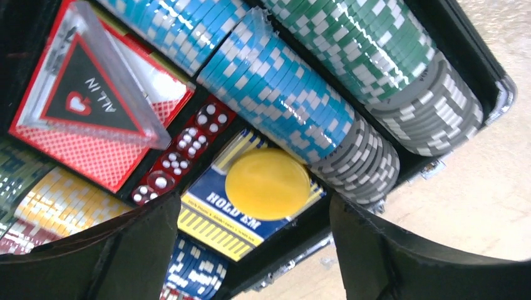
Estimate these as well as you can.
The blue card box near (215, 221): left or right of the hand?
I'm going with left.

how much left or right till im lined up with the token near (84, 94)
Probably 7.8 centimeters left.

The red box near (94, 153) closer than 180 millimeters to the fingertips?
Yes.

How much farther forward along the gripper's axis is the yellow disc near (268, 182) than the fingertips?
Roughly 0.8 centimeters ahead of the tips.

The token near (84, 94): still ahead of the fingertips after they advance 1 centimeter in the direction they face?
Yes.

